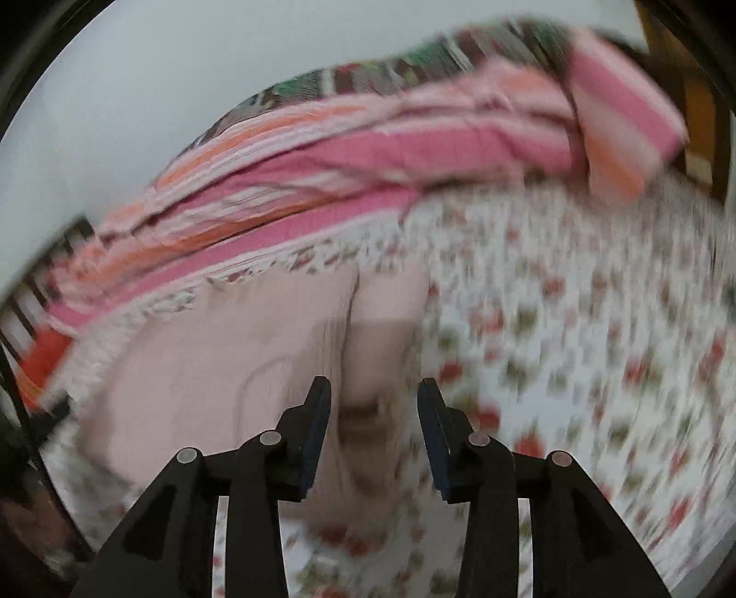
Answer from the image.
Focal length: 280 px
The distance from the camera to the surface at x=183, y=500 comes out to 5 cm.
The real-world distance between the surface at x=514, y=198 and the surface at x=183, y=500 is approximately 47 cm.
Measured from the camera, the closer of the surface at x=161, y=415 and the surface at x=345, y=76 is the surface at x=161, y=415.
The surface at x=283, y=158 lies at roughly 39 cm from the camera.
The surface at x=421, y=353 is at a depth of 20 cm.
The picture puts the surface at x=473, y=197 at a depth of 40 cm.
The surface at x=514, y=198 lies at roughly 37 cm from the camera.
The real-world distance between the surface at x=283, y=158 and the surface at x=345, y=76 is approximately 25 cm.
